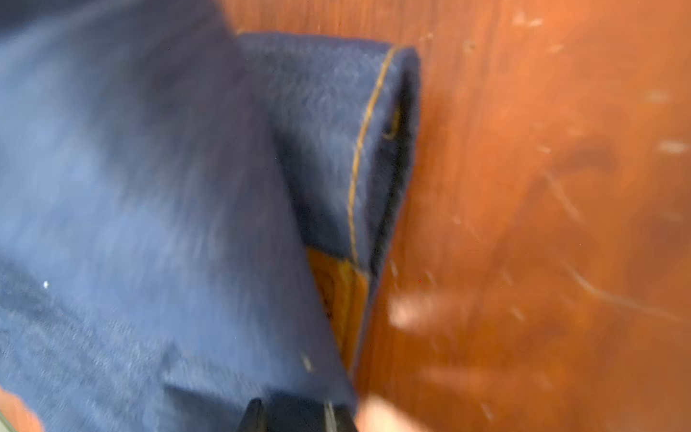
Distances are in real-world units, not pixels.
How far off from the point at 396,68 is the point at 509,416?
0.09 meters

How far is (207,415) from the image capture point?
0.11 meters

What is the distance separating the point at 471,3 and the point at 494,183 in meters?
0.04

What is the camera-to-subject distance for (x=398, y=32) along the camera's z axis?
0.281ft

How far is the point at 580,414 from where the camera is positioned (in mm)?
81

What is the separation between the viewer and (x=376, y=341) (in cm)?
9.9

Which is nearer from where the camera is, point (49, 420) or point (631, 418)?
point (631, 418)

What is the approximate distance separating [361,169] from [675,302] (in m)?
0.07

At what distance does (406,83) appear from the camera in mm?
82

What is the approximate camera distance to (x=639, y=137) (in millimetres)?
72

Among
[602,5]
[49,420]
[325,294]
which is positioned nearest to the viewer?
[602,5]

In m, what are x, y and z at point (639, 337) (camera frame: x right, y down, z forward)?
(0.060, 0.024, 0.076)

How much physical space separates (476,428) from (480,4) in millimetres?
98

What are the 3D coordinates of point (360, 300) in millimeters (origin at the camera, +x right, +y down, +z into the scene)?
(4, 23, 94)

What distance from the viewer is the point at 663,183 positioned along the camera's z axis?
0.235 feet

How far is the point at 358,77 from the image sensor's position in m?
0.08

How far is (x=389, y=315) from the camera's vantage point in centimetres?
9.6

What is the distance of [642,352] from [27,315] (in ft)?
0.76

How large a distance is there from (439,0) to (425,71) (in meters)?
0.01

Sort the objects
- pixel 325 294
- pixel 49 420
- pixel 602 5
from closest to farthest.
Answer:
pixel 602 5 < pixel 325 294 < pixel 49 420

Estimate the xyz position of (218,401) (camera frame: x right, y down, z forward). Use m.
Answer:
(-0.047, 0.064, 0.110)

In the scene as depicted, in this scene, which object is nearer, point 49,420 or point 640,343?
point 640,343

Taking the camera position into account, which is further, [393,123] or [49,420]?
[49,420]
